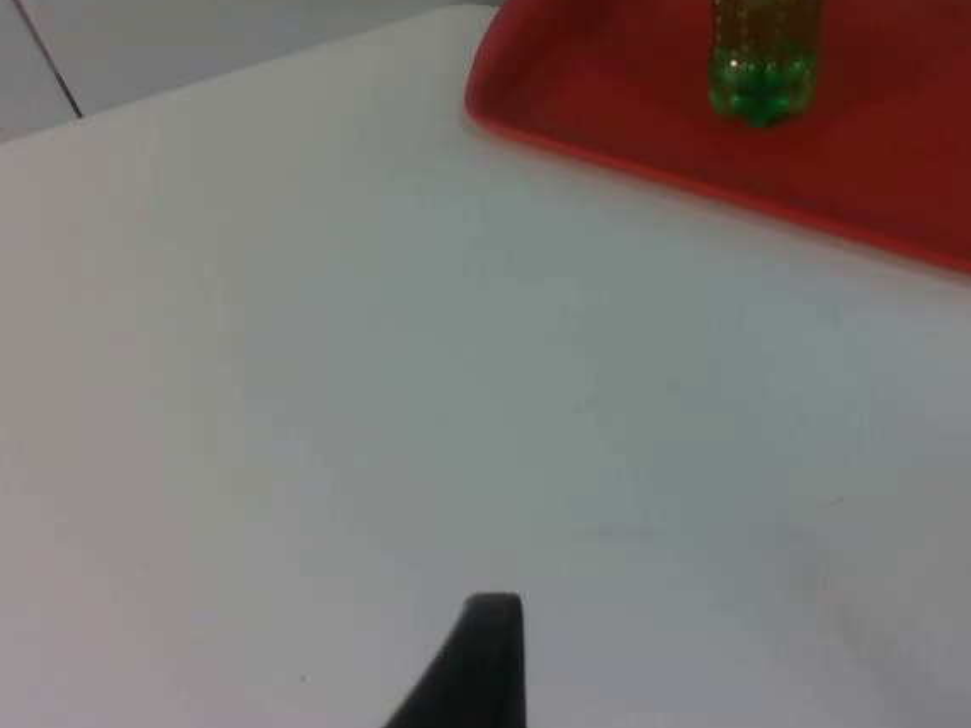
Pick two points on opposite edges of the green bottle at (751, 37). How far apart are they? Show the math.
Physical span ≈ 5.8 cm
Opposite edges: (715, 37), (819, 39)
Span in the image = √((819 - 715)² + (39 - 37)²) = 104 px
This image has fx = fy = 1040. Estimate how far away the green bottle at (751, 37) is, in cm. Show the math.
Distance from the camera = focal length × physical span / span in the image = 1040 × 5.8 / 104 = 58.0 cm
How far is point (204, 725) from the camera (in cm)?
41.9
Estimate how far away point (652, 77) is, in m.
0.66
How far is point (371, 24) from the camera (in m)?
0.73
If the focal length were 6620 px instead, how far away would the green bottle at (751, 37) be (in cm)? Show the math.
Distance from the camera = focal length × physical span / span in the image = 6620 × 5.8 / 104 = 369.2 cm
